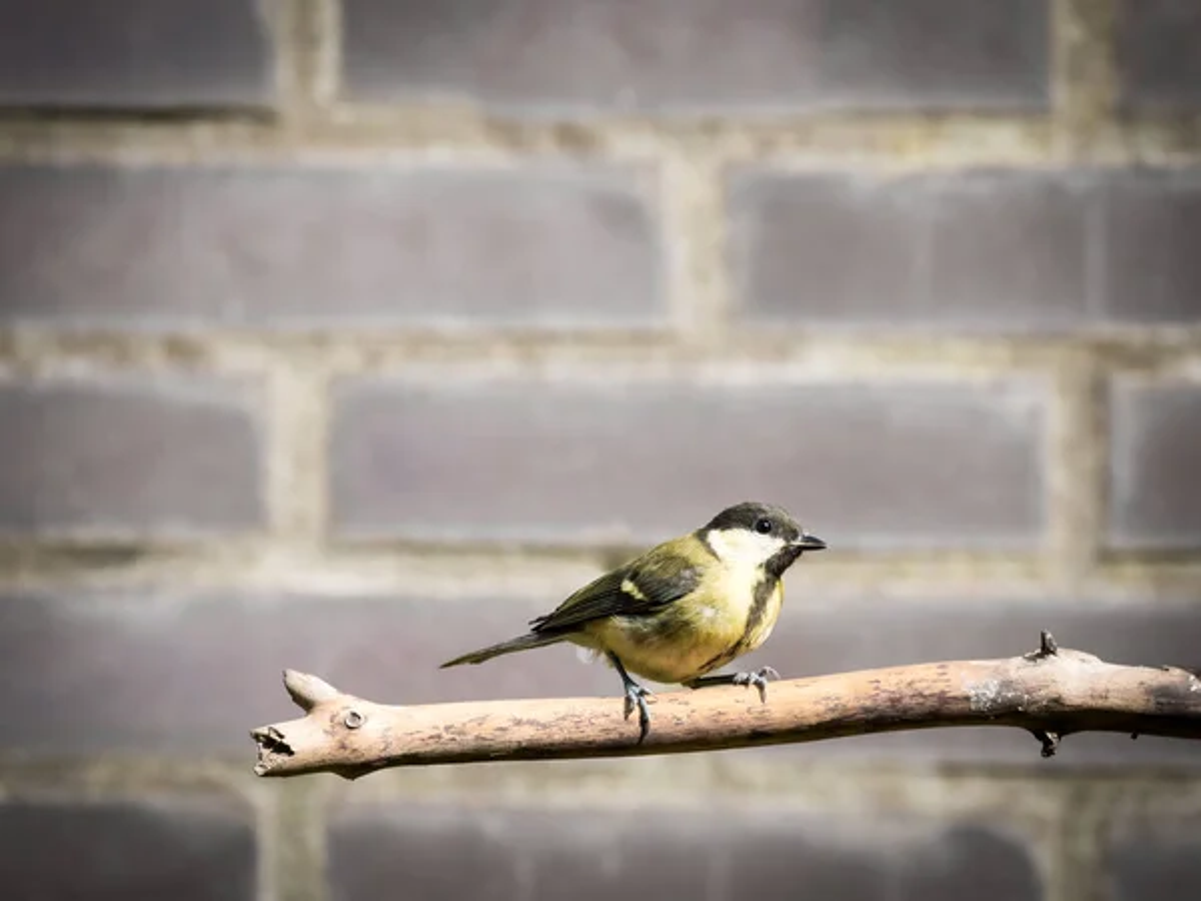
Input: Which has the larger depth value, the brown brick at (687, 457) or the surface at (431, 745)?
Output: The brown brick at (687, 457) is more distant.
Input: Can you tell how far the small bird at (679, 605) is from the camera (cm)?
Output: Depth: 62.1 centimeters.
Input: Camera-to-surface at (977, 203) range (cm)?
Output: Roughly 68.0 centimeters.
